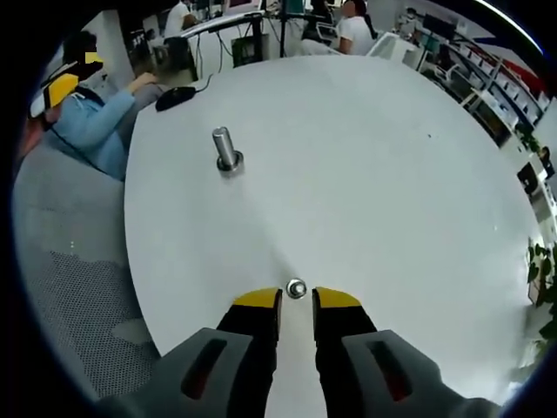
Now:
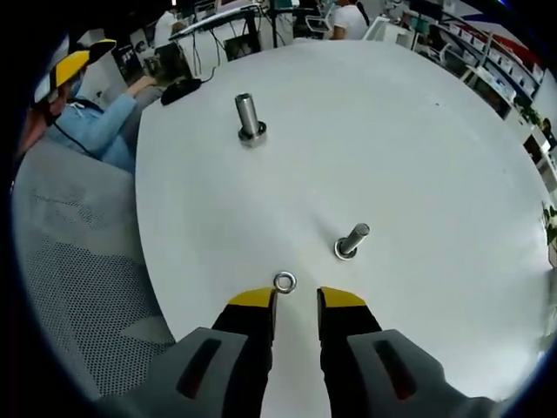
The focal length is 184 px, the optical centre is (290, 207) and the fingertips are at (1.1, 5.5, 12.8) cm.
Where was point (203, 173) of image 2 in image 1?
[183, 197]
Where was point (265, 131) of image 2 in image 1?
[242, 161]
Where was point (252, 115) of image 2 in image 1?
[229, 147]
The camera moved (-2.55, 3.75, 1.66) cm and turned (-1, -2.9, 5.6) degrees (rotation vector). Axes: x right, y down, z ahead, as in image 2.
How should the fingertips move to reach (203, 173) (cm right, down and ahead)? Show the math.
In image 1: (183, 197)
Lens distortion: too large to triangulate
Depth by eye ≈ 20.7 cm
Right of the camera ≈ -10.8 cm
Down from the camera ≈ -4.2 cm
Offset = (right, down, depth) − fingertips = (-10.8, -4.2, 20.7) − (1.1, 5.5, 12.8) = (-11.9, -9.7, 7.9) cm
Would closing now pinch that exact spot? no
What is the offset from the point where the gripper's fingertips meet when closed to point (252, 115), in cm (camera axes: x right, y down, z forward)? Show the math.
In image 1: (229, 147)
Lens distortion: too large to triangulate
Depth by eye ≈ 18.5 cm
Right of the camera ≈ -4.2 cm
Down from the camera ≈ -10.4 cm
Offset = (right, down, depth) − fingertips = (-4.2, -10.4, 18.5) − (1.1, 5.5, 12.8) = (-5.3, -15.9, 5.7) cm
Would closing now pinch that exact spot? no
